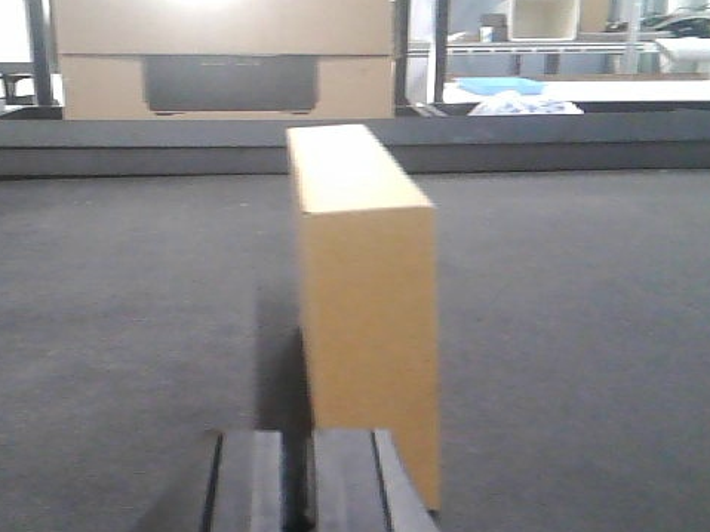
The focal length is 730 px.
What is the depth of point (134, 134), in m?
1.009
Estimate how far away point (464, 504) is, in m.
0.354
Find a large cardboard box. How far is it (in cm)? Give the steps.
Location: (310, 28)
Edge pixels: (55, 36), (393, 36)
Apparent size = 393 - 55 = 338 px
Actual size: about 45.9 cm
Depth = focal length * actual size / apparent size = 730 * 45.9 / 338 = 99.1 cm
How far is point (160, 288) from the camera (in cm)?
62.7
